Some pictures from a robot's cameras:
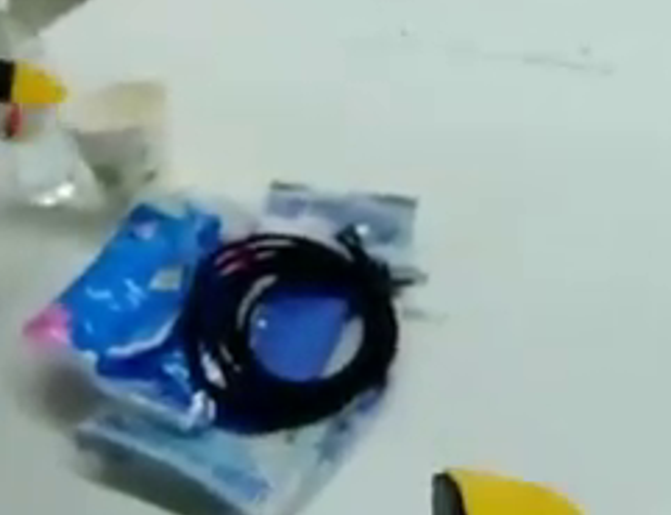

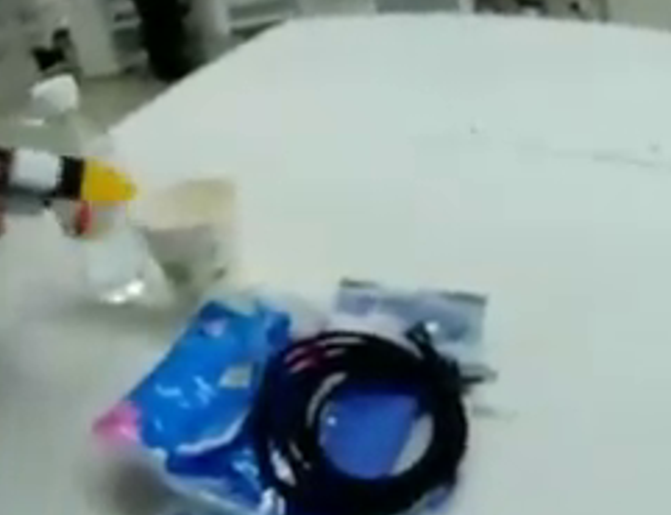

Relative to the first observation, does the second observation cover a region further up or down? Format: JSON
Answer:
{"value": "up"}
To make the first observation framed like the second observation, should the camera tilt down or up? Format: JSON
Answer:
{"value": "up"}
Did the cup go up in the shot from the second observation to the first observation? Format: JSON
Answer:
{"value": "yes"}
